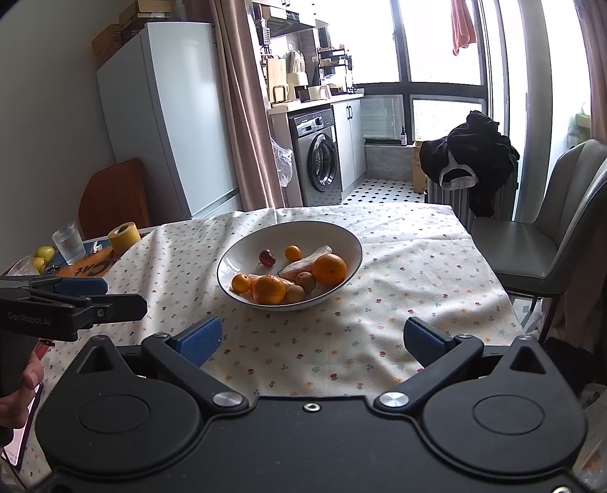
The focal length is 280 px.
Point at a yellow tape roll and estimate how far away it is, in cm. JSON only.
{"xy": [125, 235], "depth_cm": 57.2}
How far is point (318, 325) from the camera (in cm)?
33.1
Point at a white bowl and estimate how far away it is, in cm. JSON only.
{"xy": [308, 235], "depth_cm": 46.9}
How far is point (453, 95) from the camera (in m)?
2.145
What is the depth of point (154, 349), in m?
0.076
